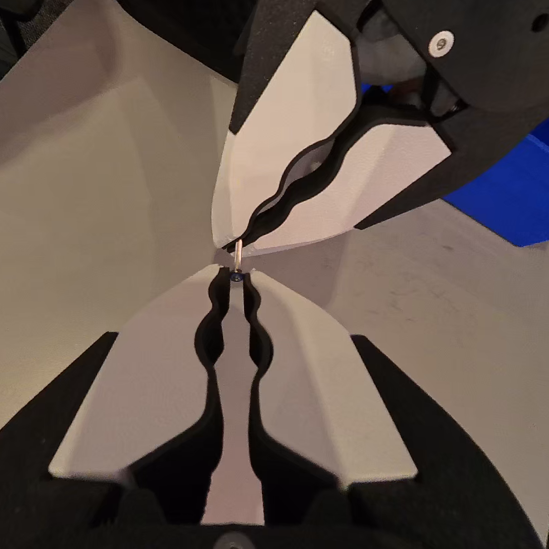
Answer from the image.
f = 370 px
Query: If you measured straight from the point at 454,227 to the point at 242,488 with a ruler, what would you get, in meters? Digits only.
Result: 0.315
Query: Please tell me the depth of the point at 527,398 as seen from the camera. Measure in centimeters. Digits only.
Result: 36.5
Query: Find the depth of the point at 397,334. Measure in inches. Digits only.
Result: 13.1
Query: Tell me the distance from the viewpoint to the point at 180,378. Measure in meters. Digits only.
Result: 0.077
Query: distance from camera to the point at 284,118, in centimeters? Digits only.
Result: 12.3
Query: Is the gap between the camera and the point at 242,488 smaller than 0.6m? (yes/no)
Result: yes
